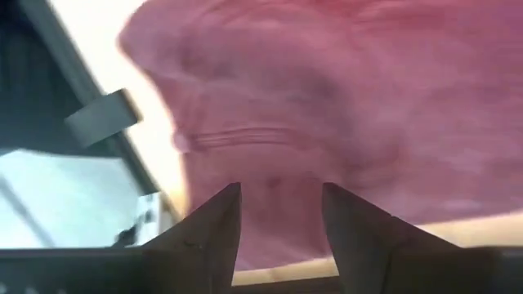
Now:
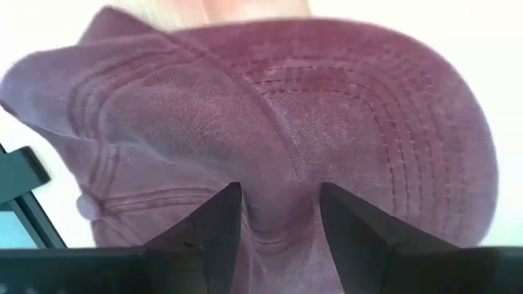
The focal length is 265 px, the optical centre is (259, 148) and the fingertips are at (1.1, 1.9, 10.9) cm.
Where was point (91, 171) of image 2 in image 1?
[184, 109]
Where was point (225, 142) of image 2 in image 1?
[320, 76]
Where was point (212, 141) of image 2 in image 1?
[305, 75]
